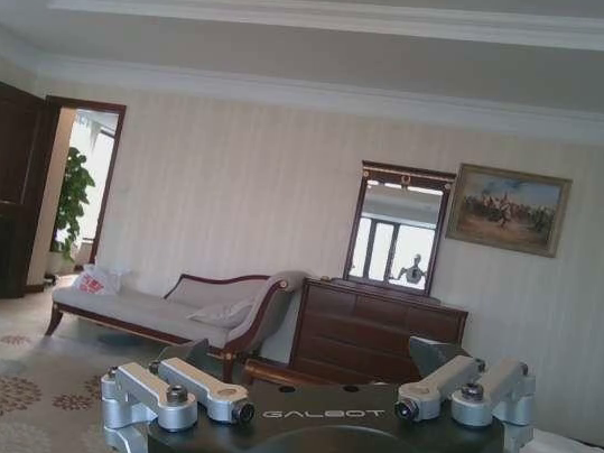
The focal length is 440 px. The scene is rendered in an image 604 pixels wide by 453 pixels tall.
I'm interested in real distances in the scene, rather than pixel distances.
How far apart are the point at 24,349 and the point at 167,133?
2.07m

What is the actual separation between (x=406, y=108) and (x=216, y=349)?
2.34 m

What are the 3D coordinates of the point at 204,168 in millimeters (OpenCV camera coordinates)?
(-849, -500, 3835)

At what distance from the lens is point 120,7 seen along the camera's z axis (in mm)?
2951

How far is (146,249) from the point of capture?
151.70 inches

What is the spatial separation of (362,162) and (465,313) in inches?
54.32

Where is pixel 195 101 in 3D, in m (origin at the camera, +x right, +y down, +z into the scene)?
(-0.939, -1.098, 3.899)

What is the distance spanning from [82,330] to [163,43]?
7.789ft

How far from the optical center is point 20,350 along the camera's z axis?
281.5cm

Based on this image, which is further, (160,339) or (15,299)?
(15,299)

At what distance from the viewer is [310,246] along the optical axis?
362.1 cm

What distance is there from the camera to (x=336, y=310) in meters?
3.11

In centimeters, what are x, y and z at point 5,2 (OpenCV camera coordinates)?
(-212.6, -160.1, 313.9)

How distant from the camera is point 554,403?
3.17 meters

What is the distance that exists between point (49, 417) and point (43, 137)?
2905mm

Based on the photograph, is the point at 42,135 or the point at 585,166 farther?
the point at 42,135

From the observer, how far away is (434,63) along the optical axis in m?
2.95

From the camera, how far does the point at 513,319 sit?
3.29 m

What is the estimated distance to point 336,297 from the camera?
3.12 metres

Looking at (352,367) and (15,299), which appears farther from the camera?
(15,299)

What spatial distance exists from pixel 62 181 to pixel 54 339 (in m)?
1.89
